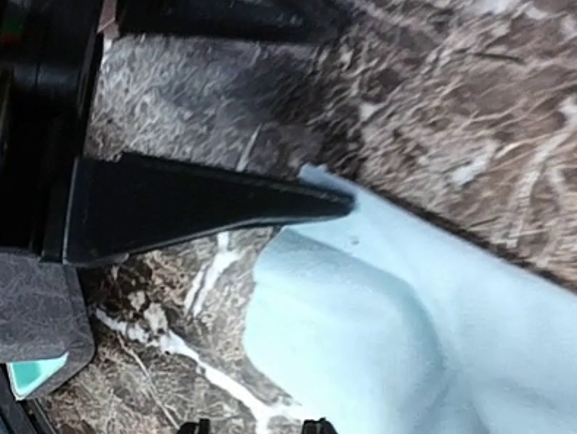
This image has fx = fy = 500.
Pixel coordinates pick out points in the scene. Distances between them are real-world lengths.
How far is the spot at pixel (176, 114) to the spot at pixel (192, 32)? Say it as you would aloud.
two inches
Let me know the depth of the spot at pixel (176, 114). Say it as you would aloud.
eight inches
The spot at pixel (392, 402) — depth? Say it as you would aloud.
five inches
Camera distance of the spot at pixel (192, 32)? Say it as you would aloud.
six inches
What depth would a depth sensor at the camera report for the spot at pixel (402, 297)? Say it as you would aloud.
five inches
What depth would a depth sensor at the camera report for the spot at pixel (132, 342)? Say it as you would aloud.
eight inches
